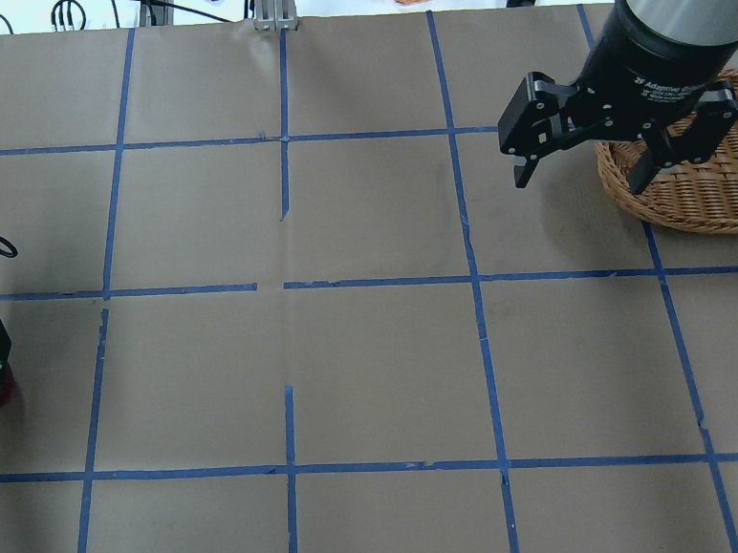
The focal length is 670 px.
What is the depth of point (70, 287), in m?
0.903
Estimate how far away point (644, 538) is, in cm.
74.0
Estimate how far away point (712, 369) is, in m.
0.807
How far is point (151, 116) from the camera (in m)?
1.011
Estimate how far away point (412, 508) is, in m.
0.763
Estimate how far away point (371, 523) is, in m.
0.755
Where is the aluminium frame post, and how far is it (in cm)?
(274, 7), 102.7 cm
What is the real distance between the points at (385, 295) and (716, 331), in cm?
40.9
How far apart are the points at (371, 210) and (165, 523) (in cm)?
48.8
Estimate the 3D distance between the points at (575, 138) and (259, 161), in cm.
55.1
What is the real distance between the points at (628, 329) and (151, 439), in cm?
60.4
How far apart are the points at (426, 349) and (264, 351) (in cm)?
20.4
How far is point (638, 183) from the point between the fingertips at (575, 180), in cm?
4.6
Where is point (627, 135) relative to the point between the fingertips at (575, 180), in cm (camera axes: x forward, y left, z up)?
-7.0, -0.5, 2.0
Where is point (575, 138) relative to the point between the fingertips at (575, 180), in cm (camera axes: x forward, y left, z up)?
-6.9, 3.2, 1.8
